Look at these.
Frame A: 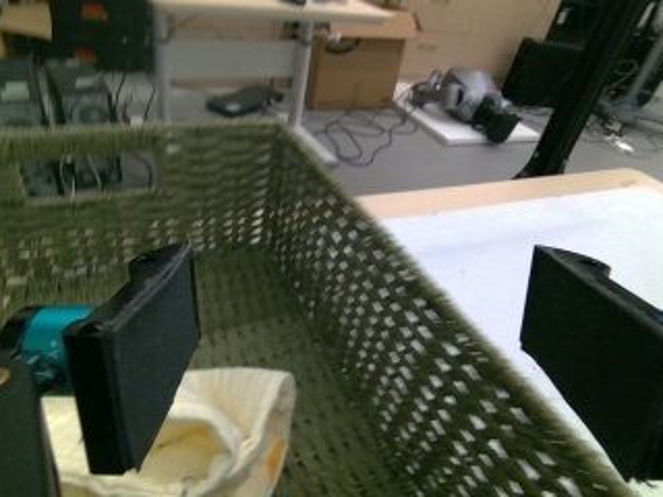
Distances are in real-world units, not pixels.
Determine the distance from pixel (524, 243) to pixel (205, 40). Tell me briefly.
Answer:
Close to 160.0 centimeters.
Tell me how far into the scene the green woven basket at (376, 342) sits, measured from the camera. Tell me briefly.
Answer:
Close to 25.0 centimeters.
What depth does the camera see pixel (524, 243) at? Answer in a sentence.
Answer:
I'd say 48.5 centimeters.
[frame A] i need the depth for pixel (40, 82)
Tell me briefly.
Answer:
Around 140.2 centimeters.
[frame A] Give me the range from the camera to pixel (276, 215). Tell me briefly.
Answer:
Depth: 35.4 centimeters.
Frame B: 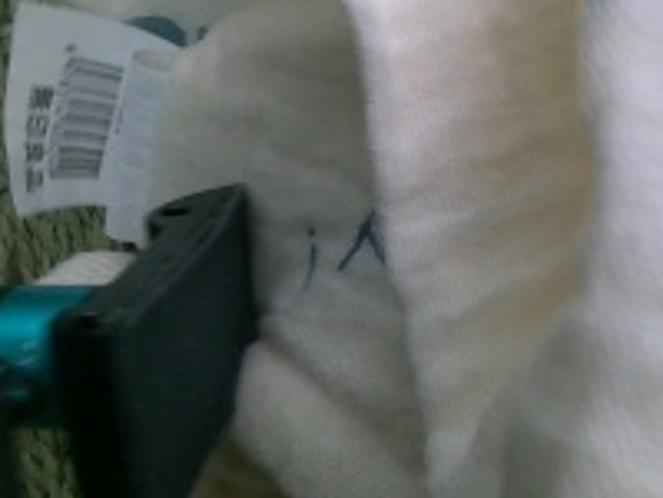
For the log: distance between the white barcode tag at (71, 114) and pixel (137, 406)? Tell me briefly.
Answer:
approx 5.8 centimeters
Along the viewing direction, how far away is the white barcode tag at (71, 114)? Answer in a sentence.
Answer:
The camera is 11.4 centimeters from the white barcode tag at (71, 114).
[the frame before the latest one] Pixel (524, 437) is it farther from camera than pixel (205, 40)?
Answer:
No
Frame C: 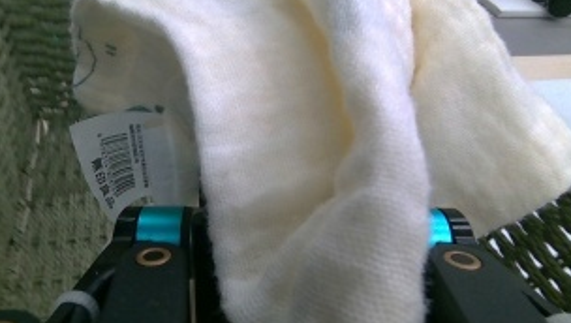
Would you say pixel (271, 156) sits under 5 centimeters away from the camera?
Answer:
No
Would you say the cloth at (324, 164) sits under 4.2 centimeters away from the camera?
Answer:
No
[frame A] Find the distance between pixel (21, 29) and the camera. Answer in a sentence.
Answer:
It's about 191.7 centimeters away.
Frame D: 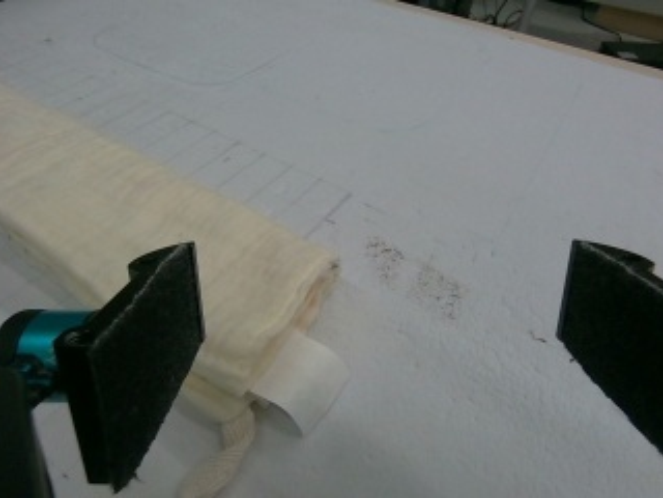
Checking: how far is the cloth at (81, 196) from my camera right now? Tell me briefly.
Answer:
Somewhere near 19.2 centimeters.
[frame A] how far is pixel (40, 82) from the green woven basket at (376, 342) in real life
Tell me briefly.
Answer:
approx 160.9 centimeters
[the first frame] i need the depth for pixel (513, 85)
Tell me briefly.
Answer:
Maybe 311.4 centimeters.
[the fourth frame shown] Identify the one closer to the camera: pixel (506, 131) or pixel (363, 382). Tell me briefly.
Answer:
Pixel (363, 382), I think.
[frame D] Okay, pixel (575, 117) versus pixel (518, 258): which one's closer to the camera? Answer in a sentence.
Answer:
Pixel (518, 258) is closer to the camera.
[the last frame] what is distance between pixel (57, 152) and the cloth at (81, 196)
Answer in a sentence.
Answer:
I get 3.8 centimeters.
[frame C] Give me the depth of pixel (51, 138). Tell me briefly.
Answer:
About 28.6 centimeters.
